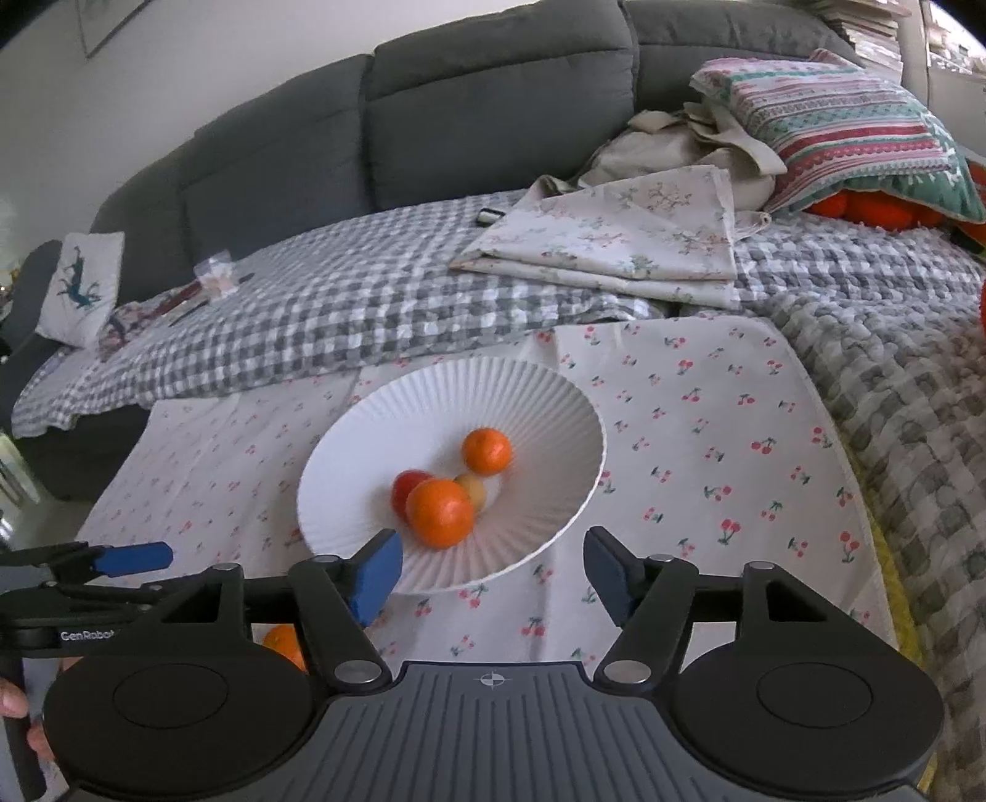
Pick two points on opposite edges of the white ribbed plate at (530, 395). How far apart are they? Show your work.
Real span ≈ 20.8 cm
Edges: (304, 536), (597, 415)
Span in the image = √((597 − 304)² + (536 − 415)²) = 317 px
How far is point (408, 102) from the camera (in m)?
0.783
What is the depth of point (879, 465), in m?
0.213
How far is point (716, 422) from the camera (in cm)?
30.4
